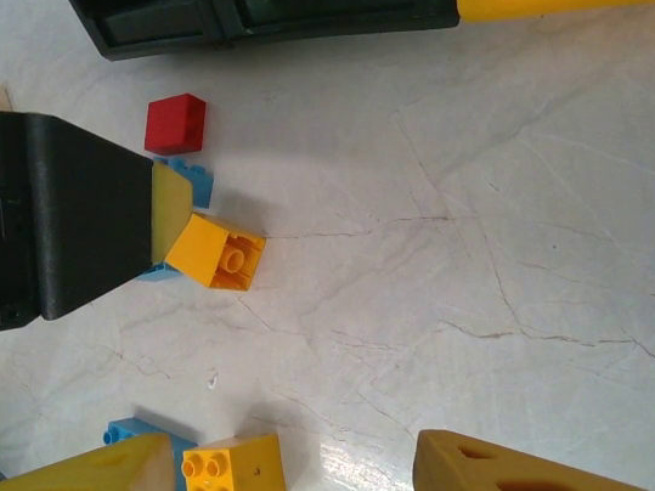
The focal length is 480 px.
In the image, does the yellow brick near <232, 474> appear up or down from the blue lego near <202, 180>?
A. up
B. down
B
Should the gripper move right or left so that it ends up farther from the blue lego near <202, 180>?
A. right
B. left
A
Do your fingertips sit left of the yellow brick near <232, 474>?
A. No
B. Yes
A
